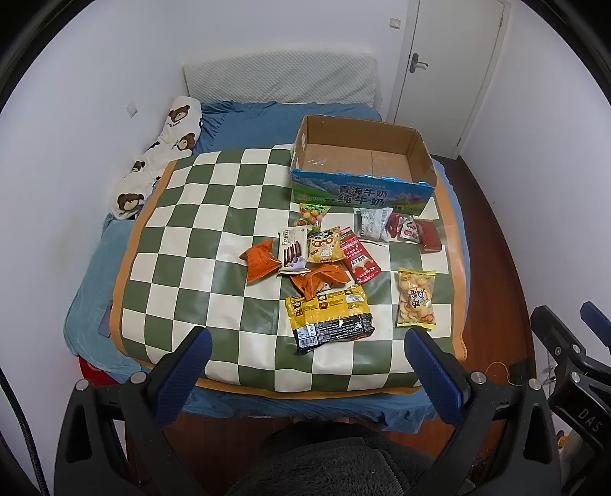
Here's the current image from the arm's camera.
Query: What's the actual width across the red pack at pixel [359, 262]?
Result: 2.2 inches
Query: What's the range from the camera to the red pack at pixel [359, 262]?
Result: 19.4 inches
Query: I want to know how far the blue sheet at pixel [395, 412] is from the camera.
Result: 23.5 inches
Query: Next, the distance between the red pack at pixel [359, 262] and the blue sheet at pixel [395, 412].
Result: 20.7 inches
